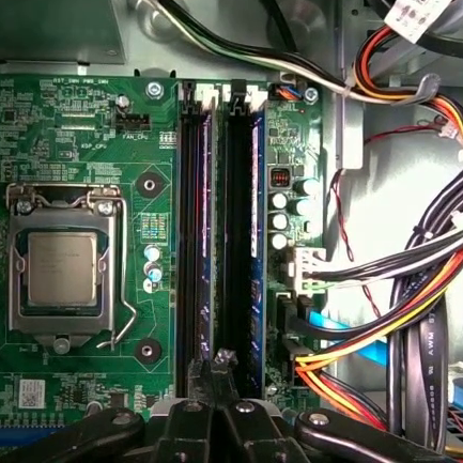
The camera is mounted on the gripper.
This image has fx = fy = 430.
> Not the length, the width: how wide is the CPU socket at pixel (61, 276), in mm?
Approx. 49 mm.
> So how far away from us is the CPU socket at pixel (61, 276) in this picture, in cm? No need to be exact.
Approx. 18 cm.
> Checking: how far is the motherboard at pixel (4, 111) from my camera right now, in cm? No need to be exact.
Approx. 19 cm.
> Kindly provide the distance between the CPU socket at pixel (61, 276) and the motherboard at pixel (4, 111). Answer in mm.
Approx. 78 mm.
